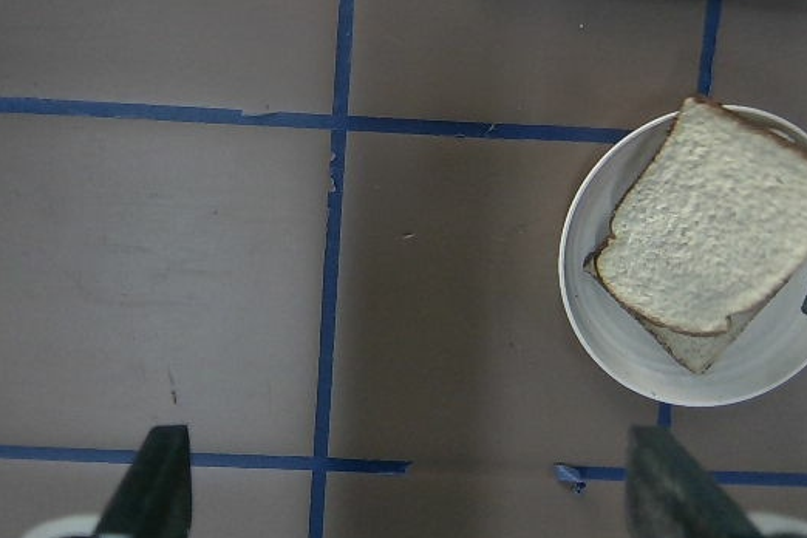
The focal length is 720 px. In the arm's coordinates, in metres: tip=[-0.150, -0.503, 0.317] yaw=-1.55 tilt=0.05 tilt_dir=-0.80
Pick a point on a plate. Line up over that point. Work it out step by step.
Plate: pixel (781, 339)
Going straight down, the gripper lands at: (352, 232)
Gap right in the image ≈ 0.293 m
Gap up in the image ≈ -0.079 m
Image right, in the arm's axes = (cos(yaw), sin(yaw)) = (cos(-1.55), sin(-1.55)) = (0.021, -1.000)
Image up, in the arm's axes = (-sin(yaw), cos(yaw)) = (1.000, 0.021)
Move = gap right × image right + gap up × image up = 0.293 × (0.021, -1.000) + (-0.079) × (1.000, 0.021) = (-0.073, -0.295) m
New position = tip + move = (-0.150, -0.503) + (-0.073, -0.295) = (-0.223, -0.798) m
Distance to move = √((-0.073)² + (-0.295)²) = 0.304 m
Already lined up (within 0.02 m)? 0.304 ≥ 0.02, so no
